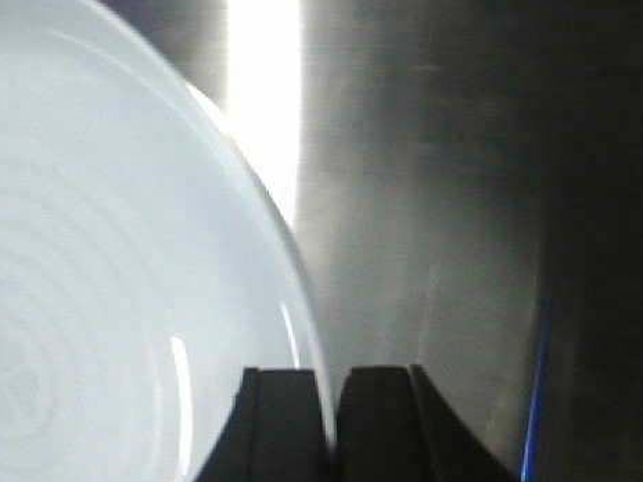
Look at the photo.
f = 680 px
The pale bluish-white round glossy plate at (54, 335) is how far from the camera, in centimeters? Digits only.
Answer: 15.9
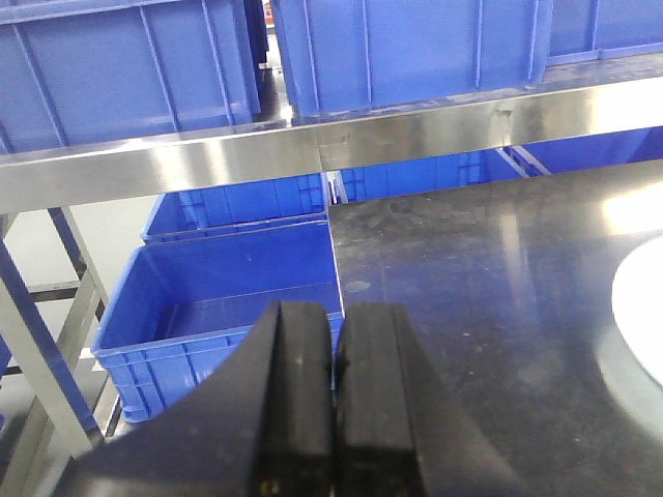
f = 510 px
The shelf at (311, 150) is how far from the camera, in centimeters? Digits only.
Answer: 58.1
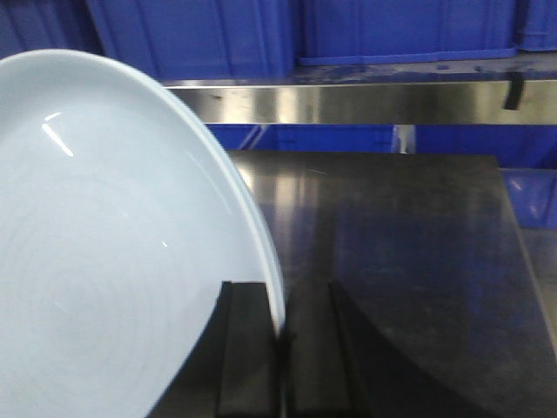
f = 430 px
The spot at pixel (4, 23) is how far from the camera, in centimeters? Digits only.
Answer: 73.8
